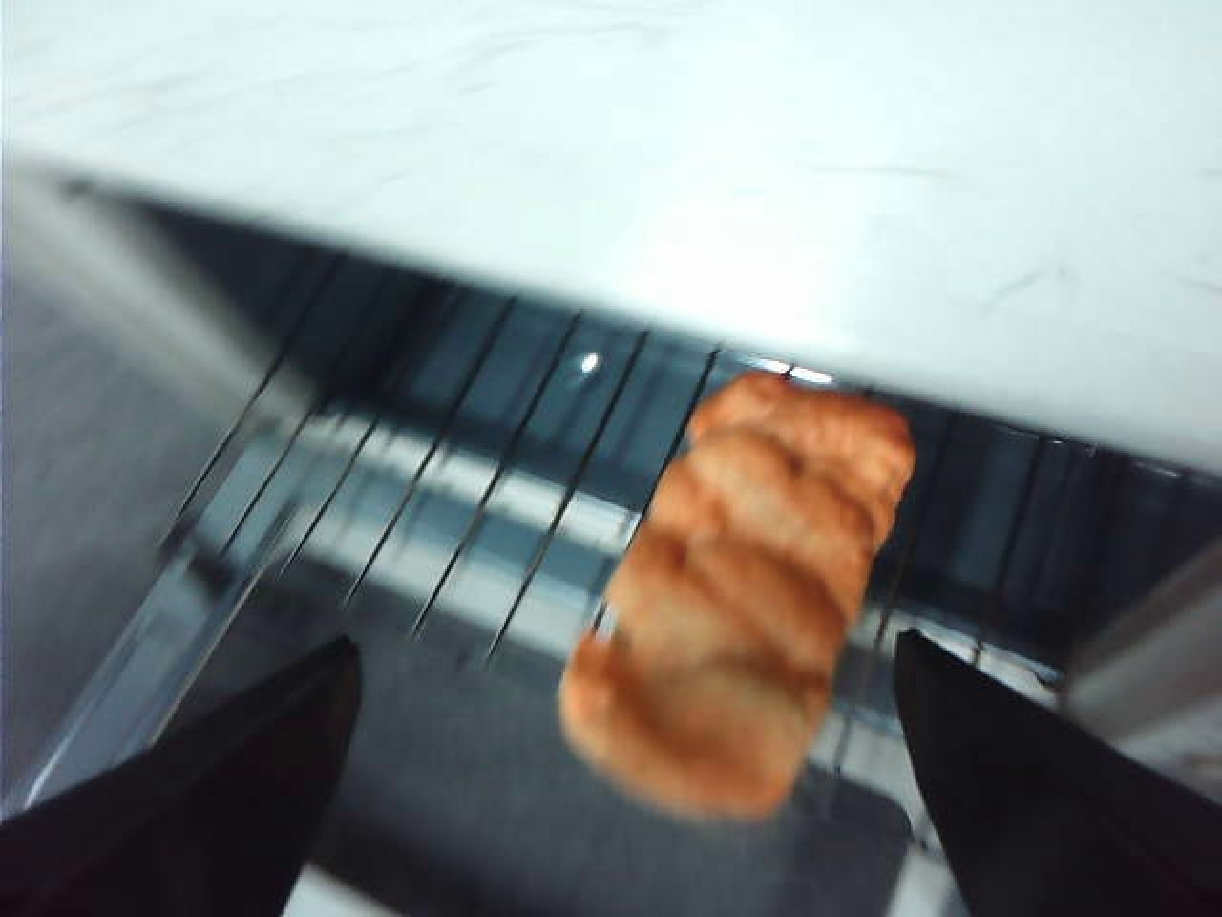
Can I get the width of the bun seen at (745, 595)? 5.1 cm
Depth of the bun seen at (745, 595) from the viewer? 17.9 cm
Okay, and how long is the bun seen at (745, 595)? 9.5 cm
